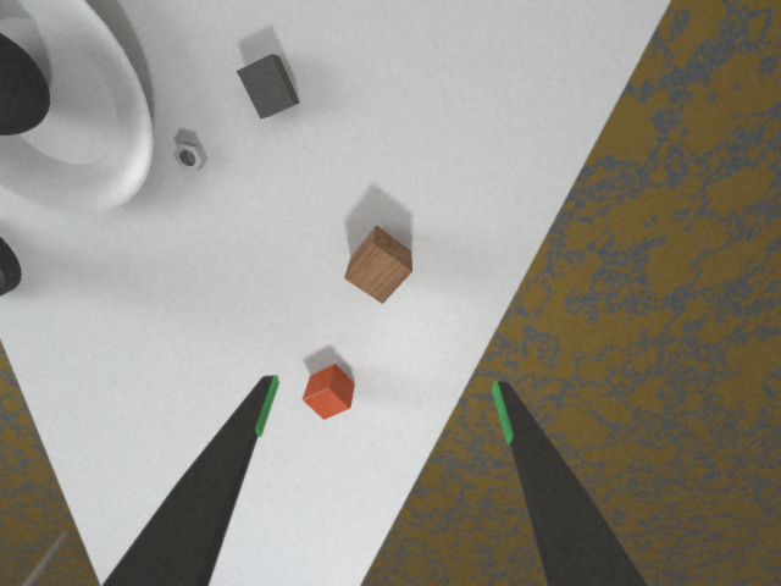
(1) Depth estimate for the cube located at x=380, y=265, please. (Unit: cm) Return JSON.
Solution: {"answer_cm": 28.3}
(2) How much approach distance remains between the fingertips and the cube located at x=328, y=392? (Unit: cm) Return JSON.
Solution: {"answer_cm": 13.7}
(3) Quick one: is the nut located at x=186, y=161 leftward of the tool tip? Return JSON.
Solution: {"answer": true}
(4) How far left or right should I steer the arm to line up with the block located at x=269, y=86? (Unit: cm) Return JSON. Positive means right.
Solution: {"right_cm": -8.4}
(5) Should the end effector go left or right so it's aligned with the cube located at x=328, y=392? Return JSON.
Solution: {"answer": "left"}
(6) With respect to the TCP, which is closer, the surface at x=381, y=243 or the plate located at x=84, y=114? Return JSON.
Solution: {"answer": "surface at x=381, y=243"}
